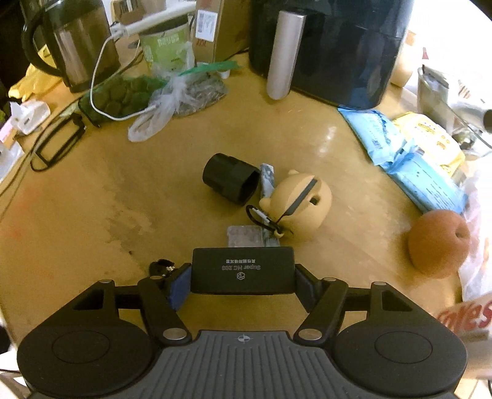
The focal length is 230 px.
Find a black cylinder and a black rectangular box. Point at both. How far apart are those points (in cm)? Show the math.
Black cylinder: pixel (231, 183), depth: about 21.3 cm
Black rectangular box: pixel (243, 264), depth: about 13.3 cm
Offset across the image: about 5.9 cm
Depth offset = 21.3 - 13.3 = 8.0 cm
Straight-line distance = sqrt(offset across the image^2 + depth offset^2) = sqrt(5.9^2 + 8.0^2) = 9.9 cm
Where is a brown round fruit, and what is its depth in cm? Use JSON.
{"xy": [438, 245], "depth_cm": 16.5}
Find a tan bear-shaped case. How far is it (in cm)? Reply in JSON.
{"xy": [303, 206], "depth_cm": 19.4}
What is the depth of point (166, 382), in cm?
3.7
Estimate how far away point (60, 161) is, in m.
0.284
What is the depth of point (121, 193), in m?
0.252
